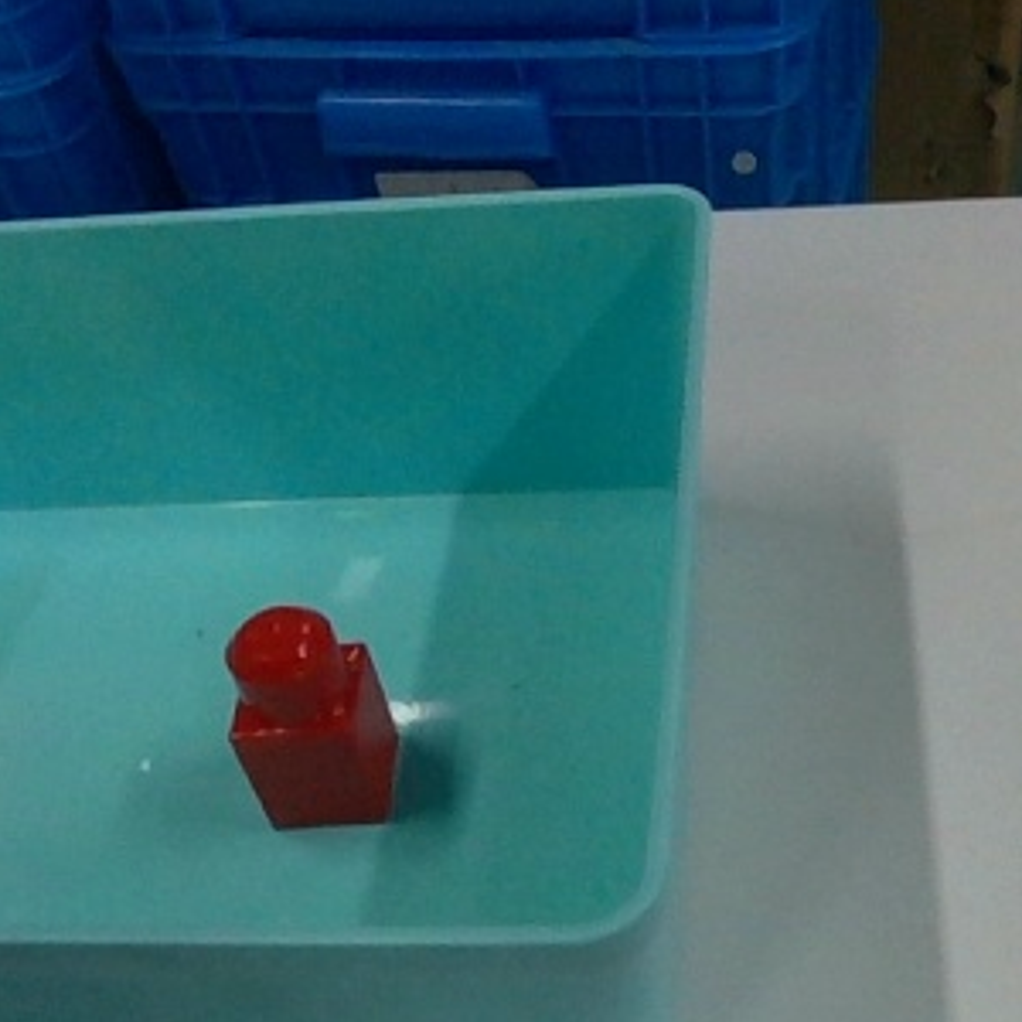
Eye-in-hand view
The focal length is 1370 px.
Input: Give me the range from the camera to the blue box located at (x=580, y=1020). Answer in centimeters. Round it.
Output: About 24 cm
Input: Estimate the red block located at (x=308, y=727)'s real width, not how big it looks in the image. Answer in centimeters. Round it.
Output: About 4 cm
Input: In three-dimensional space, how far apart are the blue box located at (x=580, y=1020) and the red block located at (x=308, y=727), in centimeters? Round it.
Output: About 13 cm
